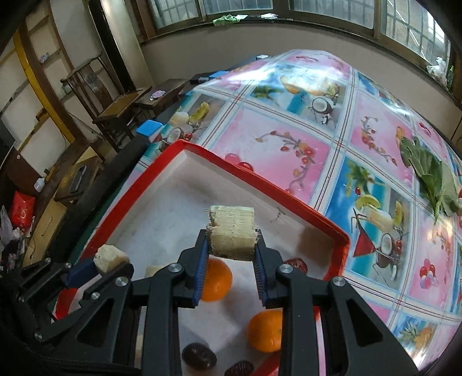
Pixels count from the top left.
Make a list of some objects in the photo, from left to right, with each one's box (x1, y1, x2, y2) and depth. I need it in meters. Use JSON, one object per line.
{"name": "wooden chair", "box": [61, 52, 150, 152], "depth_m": 0.963}
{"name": "white tray with red rim", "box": [82, 141, 349, 376], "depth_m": 0.172}
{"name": "wooden stool", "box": [135, 79, 188, 117], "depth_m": 0.996}
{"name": "blue box", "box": [136, 120, 163, 138], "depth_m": 0.225}
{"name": "orange fruit", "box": [202, 258, 233, 302], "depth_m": 0.116}
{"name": "orange fruit", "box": [247, 309, 283, 353], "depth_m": 0.090}
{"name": "dark brown date", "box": [284, 258, 308, 274], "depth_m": 0.124}

